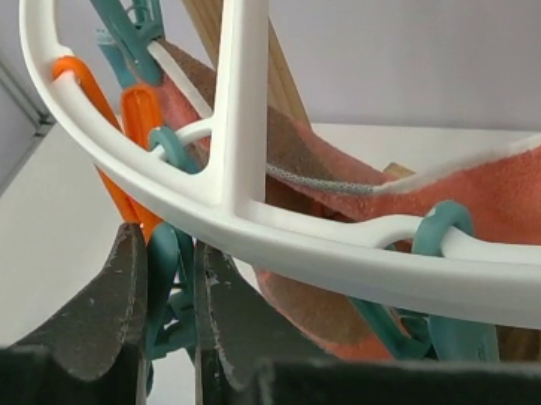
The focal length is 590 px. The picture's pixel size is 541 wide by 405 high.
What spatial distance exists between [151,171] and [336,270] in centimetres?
4.7

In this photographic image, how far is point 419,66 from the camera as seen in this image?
2.133 ft

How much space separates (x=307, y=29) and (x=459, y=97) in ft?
0.600

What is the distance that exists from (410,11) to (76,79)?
509 mm

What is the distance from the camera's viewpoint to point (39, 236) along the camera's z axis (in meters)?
0.806

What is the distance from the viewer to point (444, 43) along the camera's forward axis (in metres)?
0.614

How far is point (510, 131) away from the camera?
0.674 meters

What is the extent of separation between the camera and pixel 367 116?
29.32 inches

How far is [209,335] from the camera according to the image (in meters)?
0.083

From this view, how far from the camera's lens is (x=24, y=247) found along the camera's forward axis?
2.625ft

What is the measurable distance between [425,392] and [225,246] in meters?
0.086

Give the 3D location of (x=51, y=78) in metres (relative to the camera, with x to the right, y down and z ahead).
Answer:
(-0.060, -0.034, 0.153)

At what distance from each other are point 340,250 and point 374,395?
7.3 centimetres

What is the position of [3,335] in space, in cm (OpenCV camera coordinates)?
(-33.5, 16.8, 70.8)

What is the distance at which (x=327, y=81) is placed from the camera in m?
0.720

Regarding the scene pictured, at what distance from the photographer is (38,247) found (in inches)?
31.14

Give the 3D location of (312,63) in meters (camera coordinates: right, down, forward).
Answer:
(0.049, -0.168, 0.703)
